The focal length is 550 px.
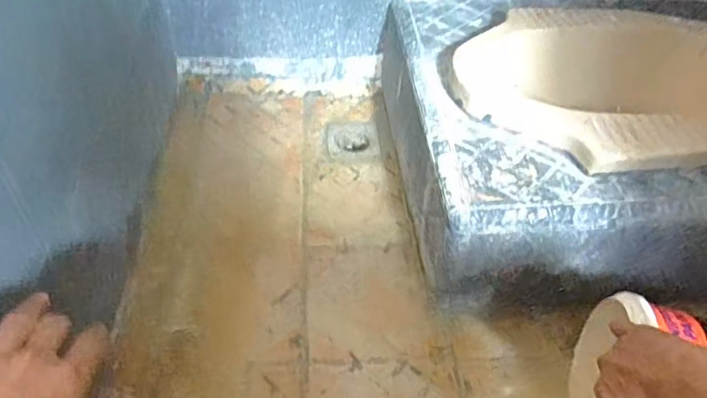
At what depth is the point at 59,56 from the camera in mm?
556

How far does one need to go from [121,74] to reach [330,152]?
401 mm

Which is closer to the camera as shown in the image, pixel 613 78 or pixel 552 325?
pixel 552 325

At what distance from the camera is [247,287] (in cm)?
78.7

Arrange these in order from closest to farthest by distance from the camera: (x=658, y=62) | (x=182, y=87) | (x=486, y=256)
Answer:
(x=486, y=256), (x=658, y=62), (x=182, y=87)

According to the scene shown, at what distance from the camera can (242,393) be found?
68.2 centimetres

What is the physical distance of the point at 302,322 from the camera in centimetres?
76.1

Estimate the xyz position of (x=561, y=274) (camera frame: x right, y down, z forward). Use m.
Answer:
(0.282, 0.102, 0.744)

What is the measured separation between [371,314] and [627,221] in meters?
0.36

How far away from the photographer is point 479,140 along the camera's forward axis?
0.76m

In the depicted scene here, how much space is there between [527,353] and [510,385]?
0.05 m

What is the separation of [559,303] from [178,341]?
0.52 meters

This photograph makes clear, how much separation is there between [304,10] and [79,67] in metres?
0.55

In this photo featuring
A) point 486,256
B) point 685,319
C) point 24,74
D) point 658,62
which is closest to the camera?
point 24,74

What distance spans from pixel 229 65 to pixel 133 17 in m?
0.31

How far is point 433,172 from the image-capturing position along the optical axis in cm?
73.5

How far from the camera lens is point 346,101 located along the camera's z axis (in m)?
1.14

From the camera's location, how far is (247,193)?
0.93 meters

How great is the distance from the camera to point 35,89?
504 millimetres

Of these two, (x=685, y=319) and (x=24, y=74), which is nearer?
(x=24, y=74)

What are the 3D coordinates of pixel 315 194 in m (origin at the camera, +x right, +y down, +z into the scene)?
(-0.065, -0.007, 0.946)

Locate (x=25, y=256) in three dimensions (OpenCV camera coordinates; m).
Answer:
(-0.287, 0.050, 0.481)

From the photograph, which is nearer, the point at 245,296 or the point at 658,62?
the point at 245,296
